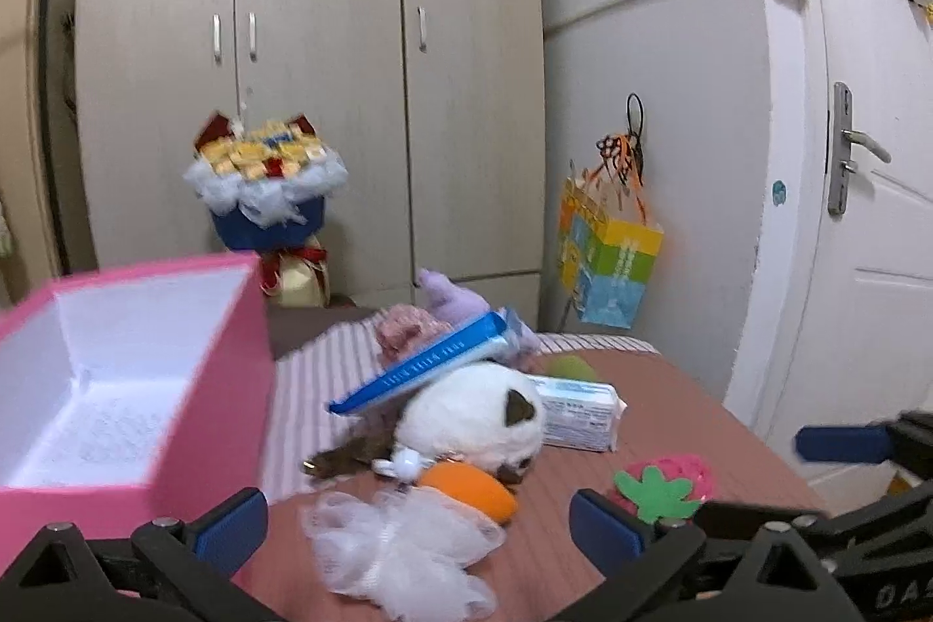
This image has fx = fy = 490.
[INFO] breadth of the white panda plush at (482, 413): 7.6 cm
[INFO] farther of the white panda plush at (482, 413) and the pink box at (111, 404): The pink box
